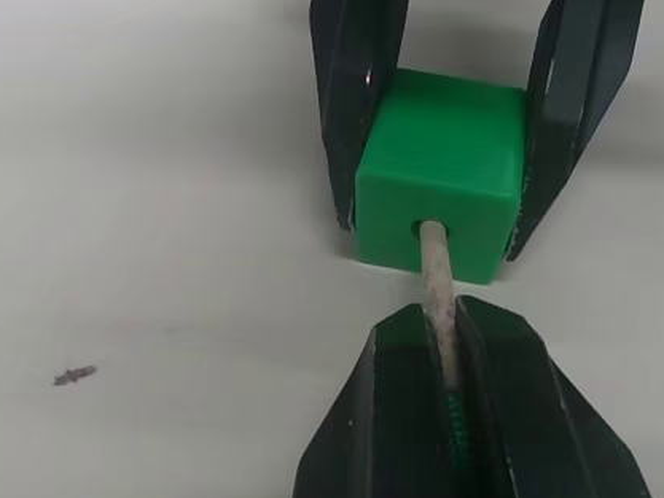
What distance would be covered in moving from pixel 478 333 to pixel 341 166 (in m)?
0.048

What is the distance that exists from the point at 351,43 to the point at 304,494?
3.02 inches

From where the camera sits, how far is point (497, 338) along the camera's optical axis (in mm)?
76

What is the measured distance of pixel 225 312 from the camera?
0.123 meters

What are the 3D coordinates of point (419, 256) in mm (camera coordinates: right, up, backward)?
(17, -2, -121)

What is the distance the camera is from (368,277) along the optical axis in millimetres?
126

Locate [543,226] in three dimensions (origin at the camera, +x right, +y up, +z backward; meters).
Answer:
(0.045, 0.005, -0.131)

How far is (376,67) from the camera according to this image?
0.112m

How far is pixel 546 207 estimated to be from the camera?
112 mm

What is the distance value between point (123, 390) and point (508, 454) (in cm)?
7.9

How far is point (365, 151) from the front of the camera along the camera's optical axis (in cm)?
10.9

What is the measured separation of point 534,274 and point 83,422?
8.9 cm

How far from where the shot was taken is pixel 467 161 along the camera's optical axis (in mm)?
107

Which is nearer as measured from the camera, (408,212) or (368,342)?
(368,342)

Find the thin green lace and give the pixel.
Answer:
[456, 435]

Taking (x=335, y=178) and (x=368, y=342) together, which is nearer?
(x=368, y=342)

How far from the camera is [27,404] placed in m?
0.115
